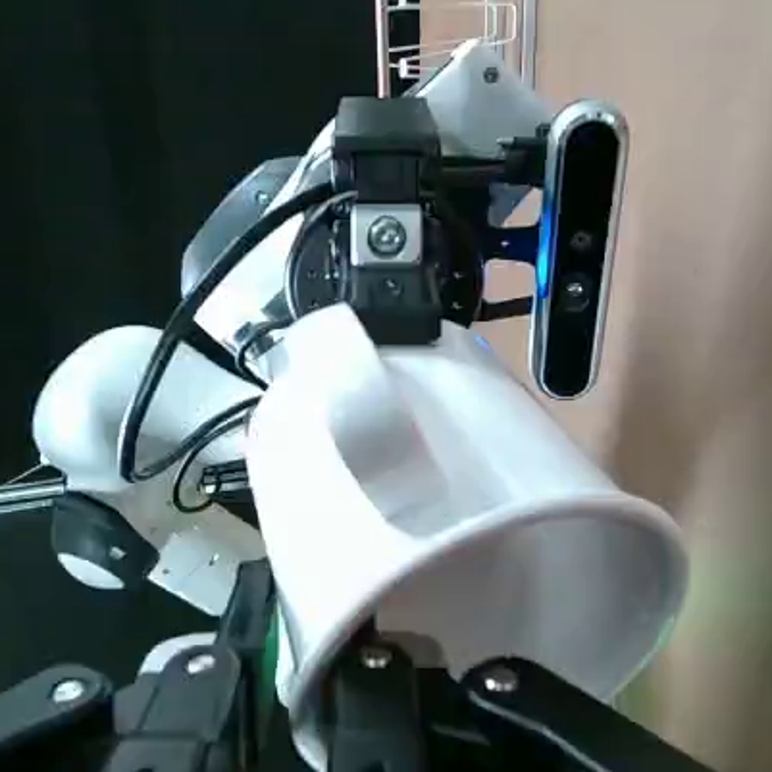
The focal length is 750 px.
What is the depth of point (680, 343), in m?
0.67
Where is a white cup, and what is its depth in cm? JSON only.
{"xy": [430, 503], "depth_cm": 17.1}
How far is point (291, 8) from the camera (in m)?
1.30
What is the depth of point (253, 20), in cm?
129.9
